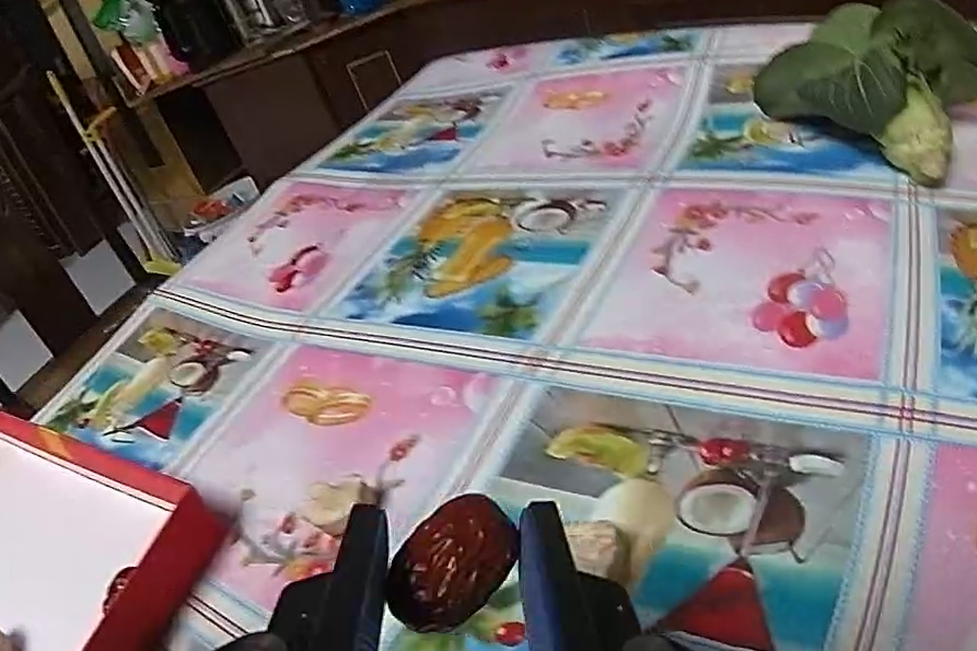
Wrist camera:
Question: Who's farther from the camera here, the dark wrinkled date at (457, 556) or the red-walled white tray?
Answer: red-walled white tray

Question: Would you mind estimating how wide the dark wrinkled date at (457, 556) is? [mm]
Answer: 18

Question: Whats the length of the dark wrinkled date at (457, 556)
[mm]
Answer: 26

